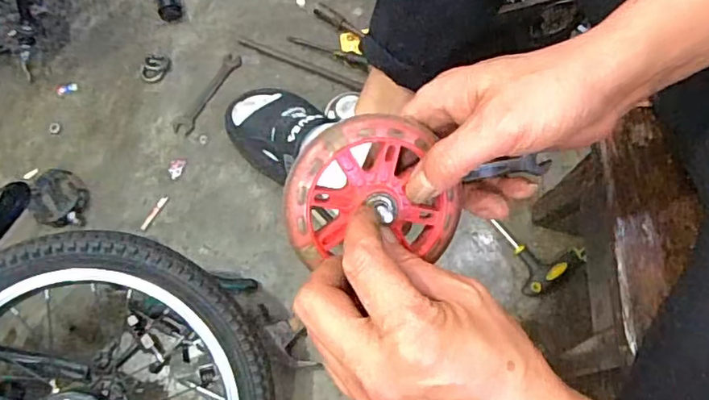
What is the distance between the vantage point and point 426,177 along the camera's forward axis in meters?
0.31

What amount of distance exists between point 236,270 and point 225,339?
0.525ft

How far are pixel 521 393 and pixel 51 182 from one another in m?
0.72

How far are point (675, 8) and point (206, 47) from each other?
696 millimetres

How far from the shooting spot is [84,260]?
56.8 cm

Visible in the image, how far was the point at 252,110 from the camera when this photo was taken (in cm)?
74.4

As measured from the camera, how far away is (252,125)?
27.72 inches

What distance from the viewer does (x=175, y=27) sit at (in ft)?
2.82

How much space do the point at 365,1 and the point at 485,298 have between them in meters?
0.67

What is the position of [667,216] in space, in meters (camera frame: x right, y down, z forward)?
(0.241, 0.013, 0.430)

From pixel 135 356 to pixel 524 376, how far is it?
0.57 meters

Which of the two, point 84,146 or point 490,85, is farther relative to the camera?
point 84,146

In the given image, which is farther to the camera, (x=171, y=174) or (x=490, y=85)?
(x=171, y=174)

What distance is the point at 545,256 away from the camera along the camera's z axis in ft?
2.29

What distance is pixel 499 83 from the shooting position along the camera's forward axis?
0.29 m

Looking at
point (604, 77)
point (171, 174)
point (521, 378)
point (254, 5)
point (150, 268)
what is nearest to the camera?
point (521, 378)

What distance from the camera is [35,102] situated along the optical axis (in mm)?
830

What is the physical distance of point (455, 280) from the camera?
0.29 m

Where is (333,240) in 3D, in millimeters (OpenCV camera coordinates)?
(-12, 24, 324)

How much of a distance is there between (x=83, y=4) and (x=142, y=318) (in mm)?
514

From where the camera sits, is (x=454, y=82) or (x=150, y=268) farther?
(x=150, y=268)

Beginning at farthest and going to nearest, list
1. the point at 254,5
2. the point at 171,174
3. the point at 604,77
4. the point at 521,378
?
the point at 254,5 → the point at 171,174 → the point at 604,77 → the point at 521,378

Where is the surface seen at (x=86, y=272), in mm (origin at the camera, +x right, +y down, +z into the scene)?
(-275, 74, 574)
